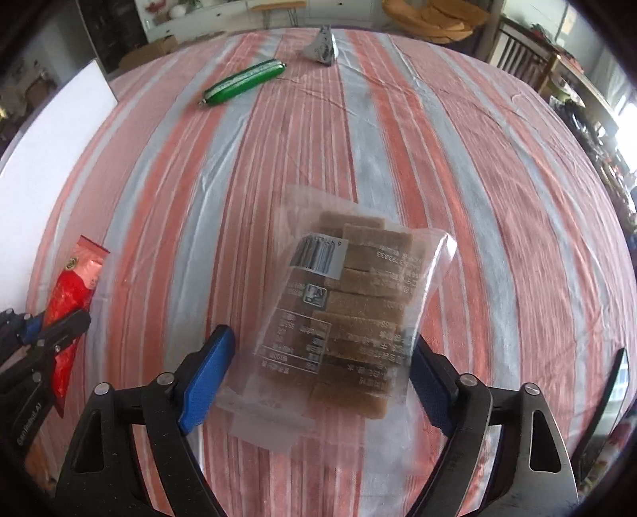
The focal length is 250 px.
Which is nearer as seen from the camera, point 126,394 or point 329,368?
point 126,394

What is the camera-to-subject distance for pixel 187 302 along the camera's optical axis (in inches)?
4.79

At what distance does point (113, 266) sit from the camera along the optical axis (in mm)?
129

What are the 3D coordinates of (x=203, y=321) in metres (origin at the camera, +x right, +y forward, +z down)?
(-0.059, 0.118, 0.031)

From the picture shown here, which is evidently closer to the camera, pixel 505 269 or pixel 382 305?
pixel 382 305

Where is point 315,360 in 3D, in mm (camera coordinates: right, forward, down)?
(0, 99, 42)

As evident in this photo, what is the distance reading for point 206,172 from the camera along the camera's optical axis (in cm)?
15.5

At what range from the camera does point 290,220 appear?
0.14 metres

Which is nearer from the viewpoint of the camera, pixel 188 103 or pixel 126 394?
pixel 126 394

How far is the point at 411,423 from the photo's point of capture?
0.10 m

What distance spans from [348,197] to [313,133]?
2.61 inches

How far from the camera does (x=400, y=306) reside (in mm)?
102

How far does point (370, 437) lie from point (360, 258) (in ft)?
0.29

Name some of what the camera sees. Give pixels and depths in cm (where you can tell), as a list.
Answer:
- green sausage-shaped snack (245, 82): 18.3 cm
- silver pyramid packet (323, 48)

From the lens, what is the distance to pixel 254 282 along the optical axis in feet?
0.41

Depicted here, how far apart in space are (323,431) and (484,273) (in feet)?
0.42

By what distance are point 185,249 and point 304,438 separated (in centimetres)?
12.4

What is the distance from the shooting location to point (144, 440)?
0.294ft
